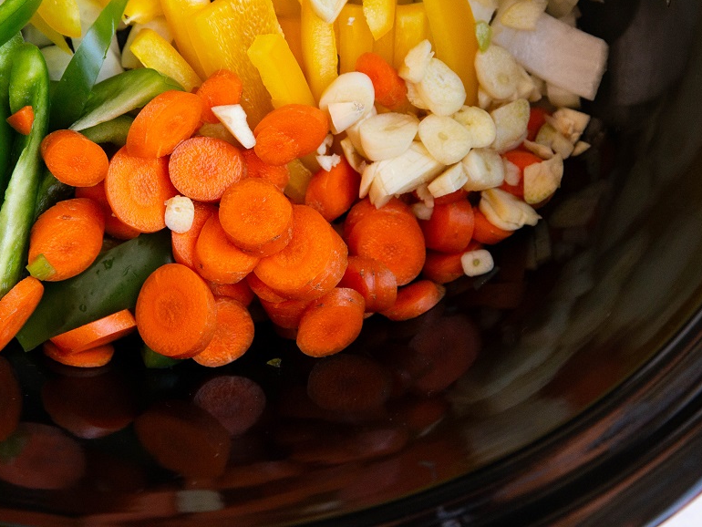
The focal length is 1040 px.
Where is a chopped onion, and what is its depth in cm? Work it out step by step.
Position in the image: (557, 54)
Edges: (492, 26), (603, 72)
Size in pixels = sqrt((603 - 492)^2 + (72 - 26)^2) = 120 px
Actual size ≈ 2.9 cm
Distance from the camera = focal length * actual size / size in pixels = 1040 * 2.9 / 120 = 25.1 cm
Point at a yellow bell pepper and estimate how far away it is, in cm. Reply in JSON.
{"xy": [309, 18], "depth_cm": 24.3}
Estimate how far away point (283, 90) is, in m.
0.239
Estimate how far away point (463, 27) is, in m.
0.248
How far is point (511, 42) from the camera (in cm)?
25.6
